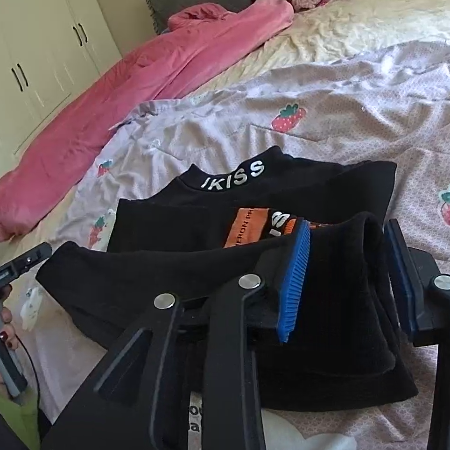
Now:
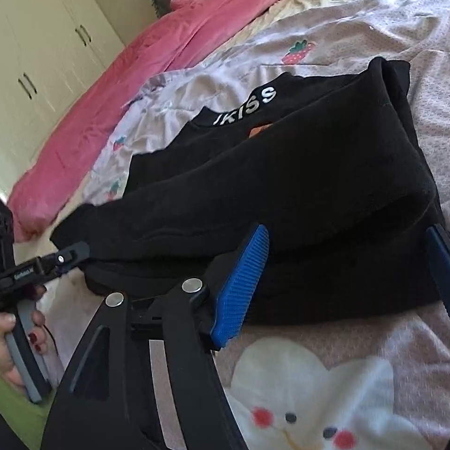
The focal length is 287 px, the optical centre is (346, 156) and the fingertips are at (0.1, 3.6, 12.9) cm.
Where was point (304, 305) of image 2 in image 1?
[287, 393]
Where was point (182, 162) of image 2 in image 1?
[168, 225]
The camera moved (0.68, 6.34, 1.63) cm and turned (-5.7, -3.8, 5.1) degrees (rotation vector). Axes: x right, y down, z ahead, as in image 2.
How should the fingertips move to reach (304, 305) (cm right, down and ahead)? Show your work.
In image 1: (287, 393)
Lens distortion: too large to triangulate
Depth: about 13.7 cm
Right of the camera: about -2.3 cm
Down from the camera: about 7.9 cm
Offset = (right, down, depth) - fingertips = (-2.3, 7.9, 13.7) - (0.1, 3.6, 12.9) = (-2.4, 4.3, 0.8) cm
If I closed now, would that point be between the fingertips? no
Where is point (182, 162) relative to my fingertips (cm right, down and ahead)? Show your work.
In image 1: (168, 225)
Lens distortion: too large to triangulate
Depth: about 29.4 cm
Right of the camera: about -19.1 cm
Down from the camera: about 0.7 cm
Offset = (right, down, depth) - fingertips = (-19.1, 0.7, 29.4) - (0.1, 3.6, 12.9) = (-19.2, -2.9, 16.5) cm
If I closed now, would that point be between the fingertips? no
